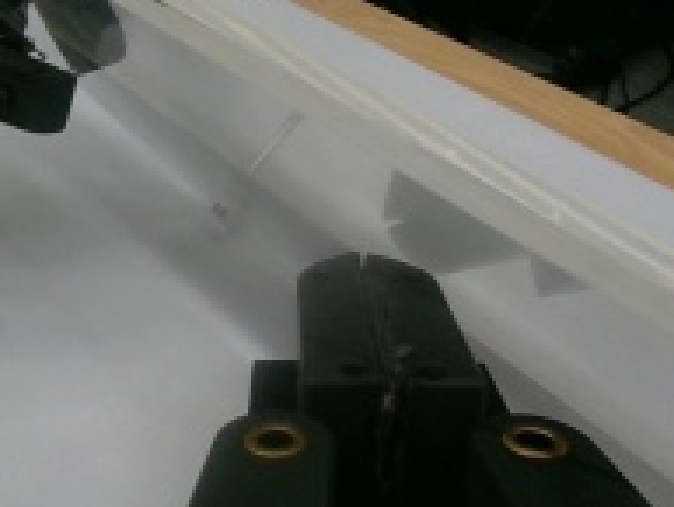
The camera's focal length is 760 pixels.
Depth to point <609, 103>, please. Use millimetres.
Close to 1671 mm.

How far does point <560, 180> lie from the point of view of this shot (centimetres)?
About 41.1 cm.

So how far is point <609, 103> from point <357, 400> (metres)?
Approximately 1.722 m.

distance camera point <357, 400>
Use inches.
It's 3.2 in away.

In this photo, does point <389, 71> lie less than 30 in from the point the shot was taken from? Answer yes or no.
Yes

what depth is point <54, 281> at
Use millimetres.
About 346 mm from the camera.

